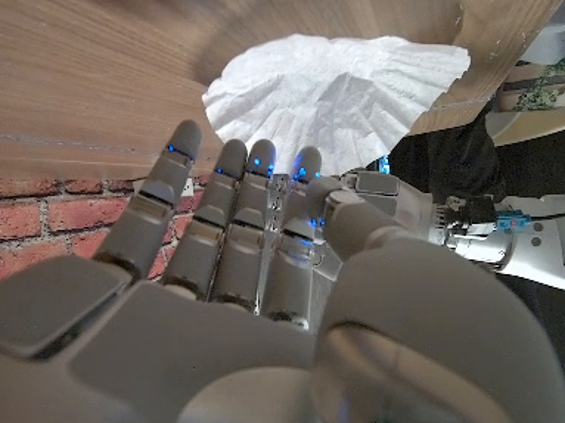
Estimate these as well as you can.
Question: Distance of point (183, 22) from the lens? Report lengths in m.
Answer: 0.173 m

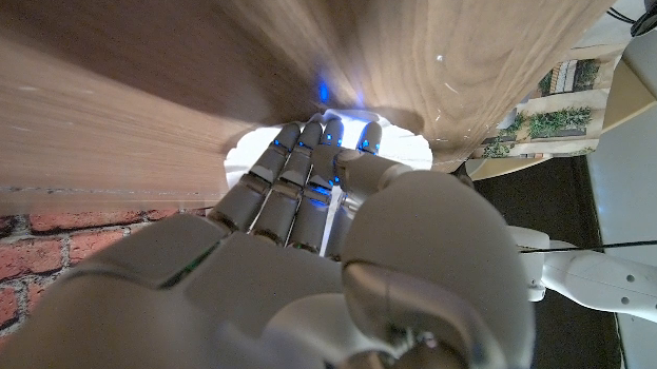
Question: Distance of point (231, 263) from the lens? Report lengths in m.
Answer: 0.062 m

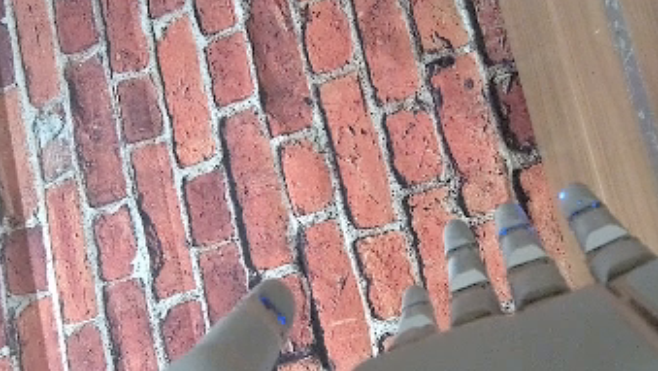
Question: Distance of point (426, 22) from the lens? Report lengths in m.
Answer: 0.515 m

